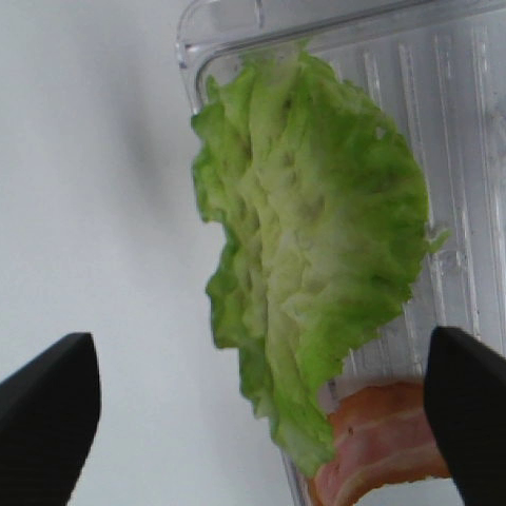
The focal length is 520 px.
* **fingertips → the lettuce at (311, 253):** 5.5 cm
